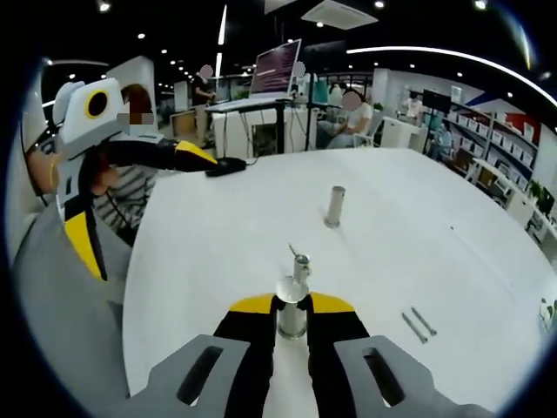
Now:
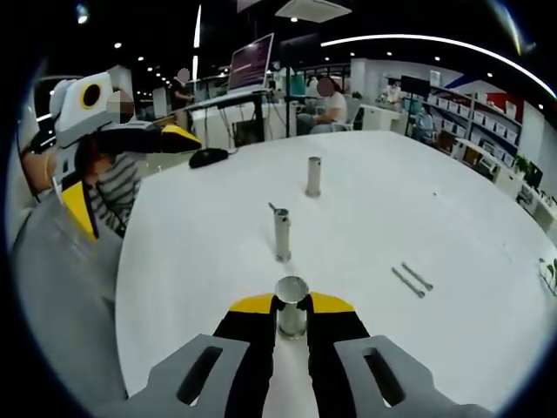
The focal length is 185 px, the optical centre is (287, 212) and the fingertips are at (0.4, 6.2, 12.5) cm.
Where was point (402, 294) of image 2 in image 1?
[408, 336]
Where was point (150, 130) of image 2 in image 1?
[162, 146]
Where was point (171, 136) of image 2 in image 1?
[185, 154]
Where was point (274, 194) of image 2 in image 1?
[292, 219]
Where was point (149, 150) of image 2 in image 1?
[161, 166]
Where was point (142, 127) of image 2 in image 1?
[154, 141]
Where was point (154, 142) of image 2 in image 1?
[167, 158]
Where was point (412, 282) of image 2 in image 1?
[418, 328]
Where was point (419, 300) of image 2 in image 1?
[422, 345]
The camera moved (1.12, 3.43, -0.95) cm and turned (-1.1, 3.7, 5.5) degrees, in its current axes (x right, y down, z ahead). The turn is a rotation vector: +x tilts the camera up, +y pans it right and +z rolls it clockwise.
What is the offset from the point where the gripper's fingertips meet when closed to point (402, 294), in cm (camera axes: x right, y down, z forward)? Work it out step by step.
In image 1: (408, 336)
Lens distortion: too large to triangulate
Depth ≈ 15.3 cm
Right of the camera ≈ 12.0 cm
Down from the camera ≈ 8.6 cm
Offset = (right, down, depth) - fingertips = (12.0, 8.6, 15.3) - (0.4, 6.2, 12.5) = (11.6, 2.4, 2.8) cm
If I closed now, would that point be between the fingertips? no
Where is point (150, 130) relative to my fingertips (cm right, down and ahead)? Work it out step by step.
In image 1: (162, 146)
Lens distortion: too large to triangulate
Depth ≈ 13.7 cm
Right of the camera ≈ -14.2 cm
Down from the camera ≈ -8.5 cm
Offset = (right, down, depth) - fingertips = (-14.2, -8.5, 13.7) - (0.4, 6.2, 12.5) = (-14.6, -14.7, 1.2) cm
If I closed now, would that point be between the fingertips? no
